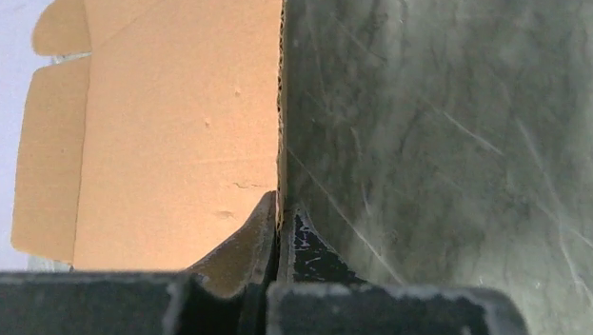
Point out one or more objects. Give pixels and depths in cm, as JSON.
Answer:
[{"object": "paper box", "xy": [167, 111], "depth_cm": 23.7}]

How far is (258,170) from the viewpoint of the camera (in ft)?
0.586

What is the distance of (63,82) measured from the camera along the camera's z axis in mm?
341

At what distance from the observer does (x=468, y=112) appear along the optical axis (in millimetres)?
174

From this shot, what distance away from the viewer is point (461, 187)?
178 mm

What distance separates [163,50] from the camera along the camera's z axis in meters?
0.244

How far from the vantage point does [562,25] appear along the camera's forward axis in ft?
0.489

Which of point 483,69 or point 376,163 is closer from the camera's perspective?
point 483,69

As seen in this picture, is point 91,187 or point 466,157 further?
point 91,187

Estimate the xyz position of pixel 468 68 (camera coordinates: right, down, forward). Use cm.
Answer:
(7.4, -4.2, 17.3)

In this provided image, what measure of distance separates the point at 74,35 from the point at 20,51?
260 millimetres

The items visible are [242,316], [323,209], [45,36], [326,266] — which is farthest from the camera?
[45,36]

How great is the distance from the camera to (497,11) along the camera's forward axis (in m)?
0.164

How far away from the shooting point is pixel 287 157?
0.814ft

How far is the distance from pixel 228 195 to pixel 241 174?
1.3cm

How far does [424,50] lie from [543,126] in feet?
0.202

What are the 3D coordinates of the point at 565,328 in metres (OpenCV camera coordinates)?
(0.100, 0.060, 0.152)

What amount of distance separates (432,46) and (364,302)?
0.572 feet
